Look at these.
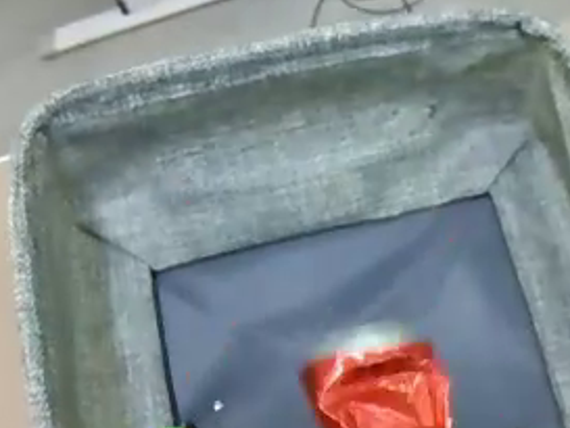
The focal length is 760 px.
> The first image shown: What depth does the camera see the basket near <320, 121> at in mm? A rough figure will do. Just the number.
313
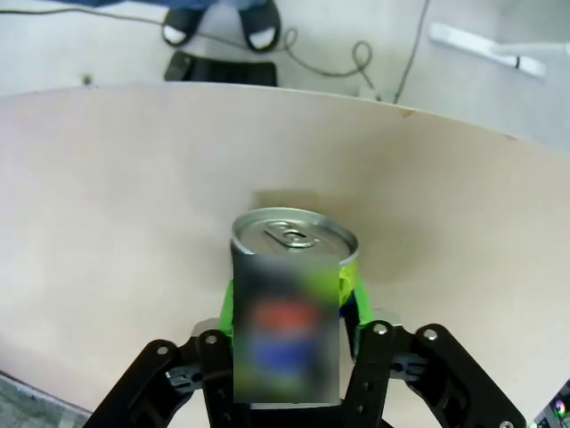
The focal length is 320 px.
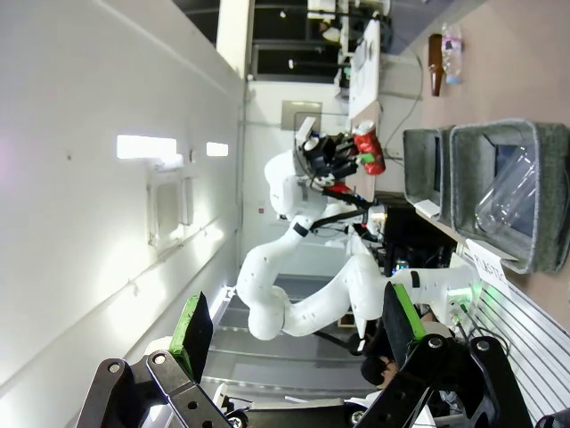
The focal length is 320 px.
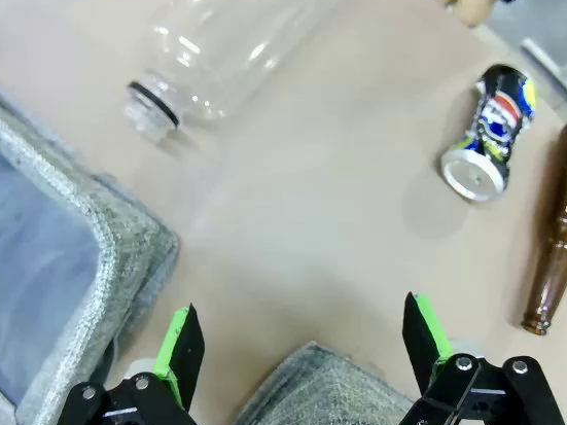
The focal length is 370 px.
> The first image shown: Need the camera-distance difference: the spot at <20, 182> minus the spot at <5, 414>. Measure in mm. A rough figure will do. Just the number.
-89
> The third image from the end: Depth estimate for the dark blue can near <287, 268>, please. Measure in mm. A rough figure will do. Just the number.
107
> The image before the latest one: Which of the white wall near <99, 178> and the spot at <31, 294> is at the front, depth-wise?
spot at <31, 294>
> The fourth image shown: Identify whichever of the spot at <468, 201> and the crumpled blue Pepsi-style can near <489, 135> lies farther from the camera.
spot at <468, 201>
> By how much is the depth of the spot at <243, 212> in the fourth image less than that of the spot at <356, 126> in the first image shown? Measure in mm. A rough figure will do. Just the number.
68
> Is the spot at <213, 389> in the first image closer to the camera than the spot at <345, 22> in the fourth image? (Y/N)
N
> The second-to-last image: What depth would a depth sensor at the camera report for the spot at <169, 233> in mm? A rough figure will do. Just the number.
3068
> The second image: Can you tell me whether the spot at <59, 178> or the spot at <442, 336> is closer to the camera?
spot at <442, 336>
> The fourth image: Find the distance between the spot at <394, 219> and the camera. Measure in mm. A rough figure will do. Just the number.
259
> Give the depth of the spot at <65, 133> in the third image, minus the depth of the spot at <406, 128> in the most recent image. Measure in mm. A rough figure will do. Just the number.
1284
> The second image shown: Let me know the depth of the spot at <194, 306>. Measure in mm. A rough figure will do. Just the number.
169
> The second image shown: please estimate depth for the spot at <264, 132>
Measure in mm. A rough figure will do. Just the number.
133
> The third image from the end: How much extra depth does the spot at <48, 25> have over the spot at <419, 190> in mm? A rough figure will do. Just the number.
635
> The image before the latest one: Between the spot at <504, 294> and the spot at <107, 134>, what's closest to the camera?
spot at <504, 294>
